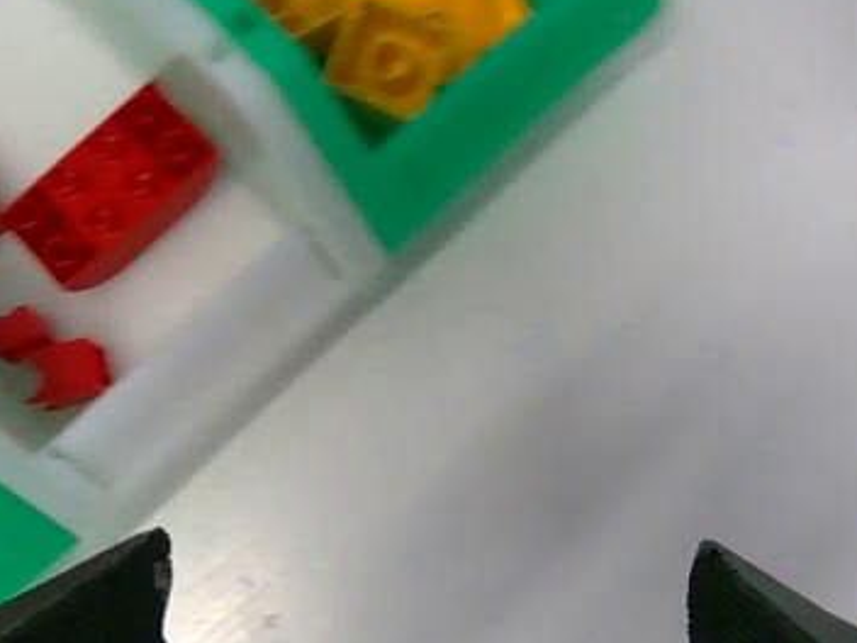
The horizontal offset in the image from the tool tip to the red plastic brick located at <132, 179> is ninety-six millimetres left.
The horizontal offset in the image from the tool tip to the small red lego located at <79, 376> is one hundred twelve millimetres left.
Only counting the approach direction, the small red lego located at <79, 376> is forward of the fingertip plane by one hundred seventeen millimetres.
